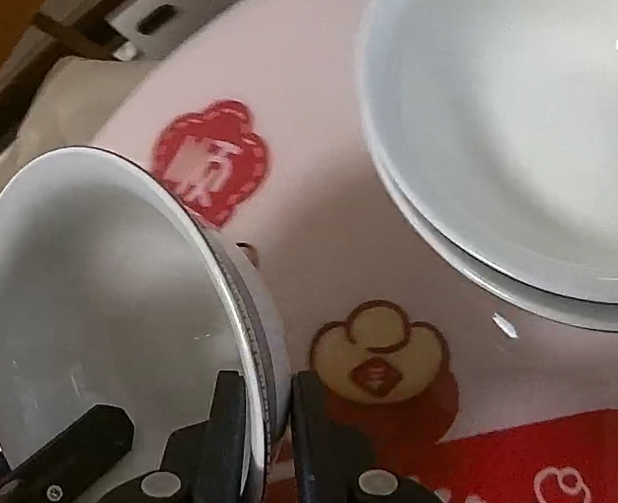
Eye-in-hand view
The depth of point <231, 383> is 4.3 inches.
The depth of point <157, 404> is 6.7 inches.
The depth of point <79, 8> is 38.0 inches.
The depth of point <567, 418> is 5.7 inches.
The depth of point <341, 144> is 8.4 inches.
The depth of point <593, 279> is 3.4 inches.
